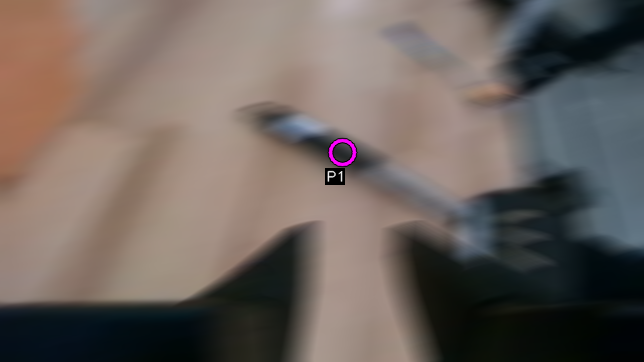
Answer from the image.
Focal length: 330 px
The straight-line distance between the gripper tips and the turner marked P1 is 7.9 inches.
